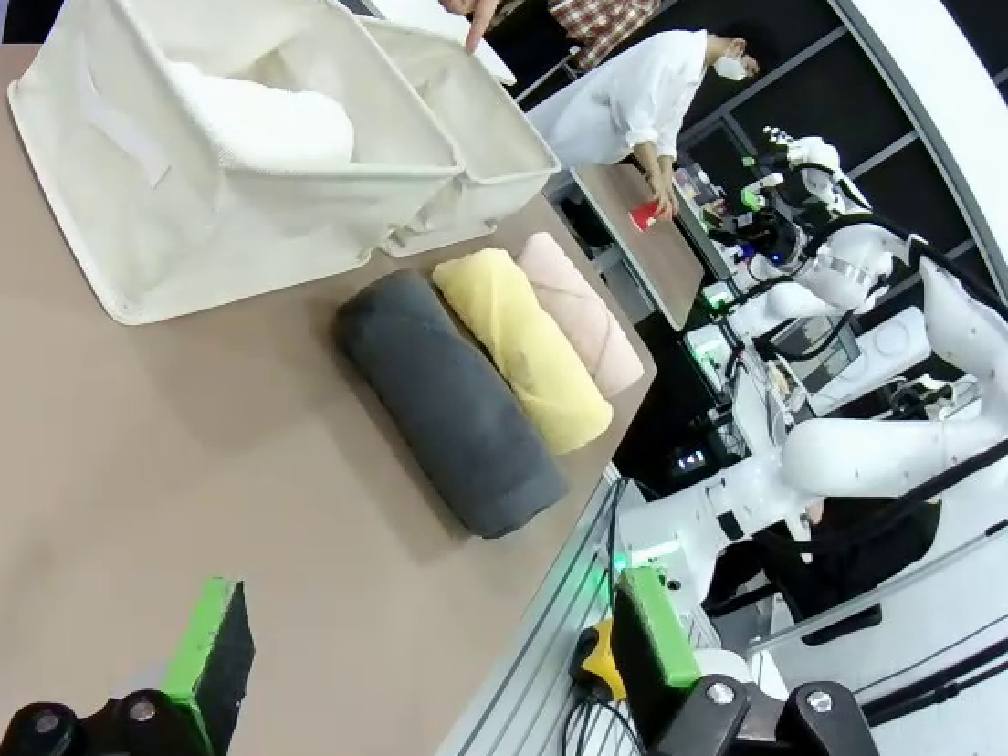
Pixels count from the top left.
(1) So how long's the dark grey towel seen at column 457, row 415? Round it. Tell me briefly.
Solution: Estimated 8 inches.
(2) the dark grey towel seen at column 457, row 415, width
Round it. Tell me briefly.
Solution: Approximately 3 inches.
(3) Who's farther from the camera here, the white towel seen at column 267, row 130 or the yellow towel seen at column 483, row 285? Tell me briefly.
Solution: The yellow towel is the farther one.
